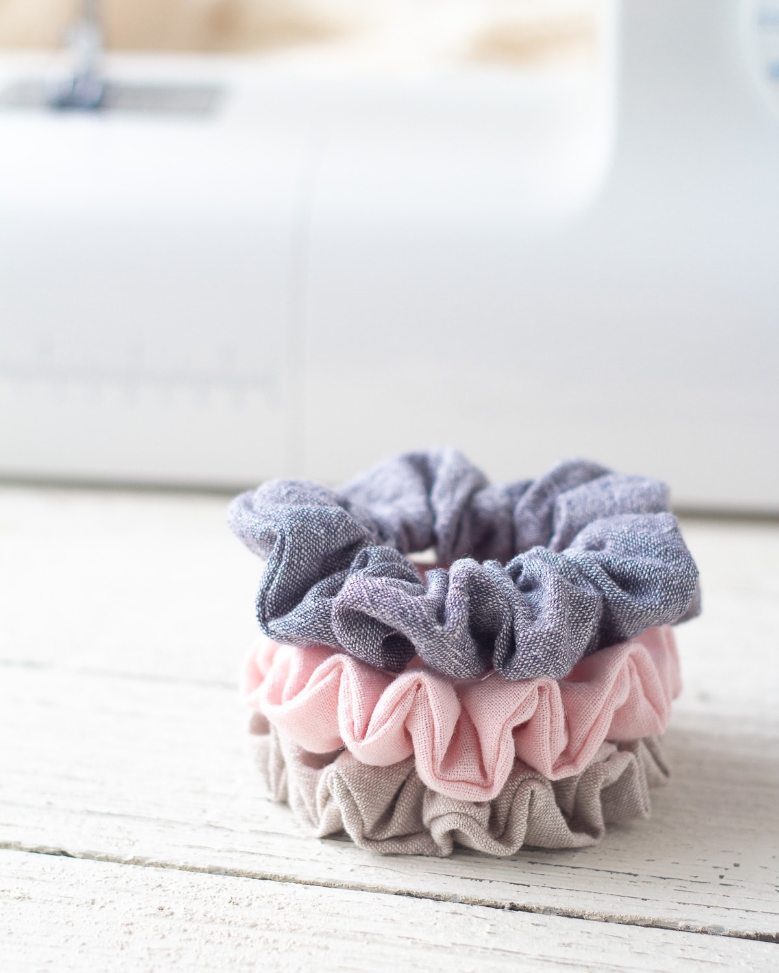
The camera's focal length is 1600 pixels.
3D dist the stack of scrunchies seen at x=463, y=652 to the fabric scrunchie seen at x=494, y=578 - 0.019 m.
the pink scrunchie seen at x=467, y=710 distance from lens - 0.357 m.
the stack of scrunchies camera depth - 0.342 m.
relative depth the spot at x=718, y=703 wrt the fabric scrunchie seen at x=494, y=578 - 0.091 m.
